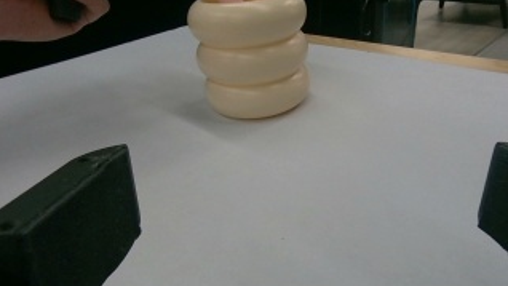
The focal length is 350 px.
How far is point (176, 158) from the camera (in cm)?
27.5
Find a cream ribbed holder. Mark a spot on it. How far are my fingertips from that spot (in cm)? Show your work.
Where the fingertips would meet: at (311, 183), depth: about 11.2 cm
Cream ribbed holder: at (253, 48), depth: about 28.2 cm
Forward = object depth - fingertip depth = 28.2 - 11.2 = 17.0 cm
Right of the fingertips: about -3.4 cm
Down from the fingertips: about -9.9 cm
Distance = sqrt(forward^2 + right^2 + down^2) = sqrt(17.0^2 + (-3.4)^2 + (-9.9)^2) = 20.0 cm
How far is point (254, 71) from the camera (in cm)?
28.7
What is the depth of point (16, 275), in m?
0.056
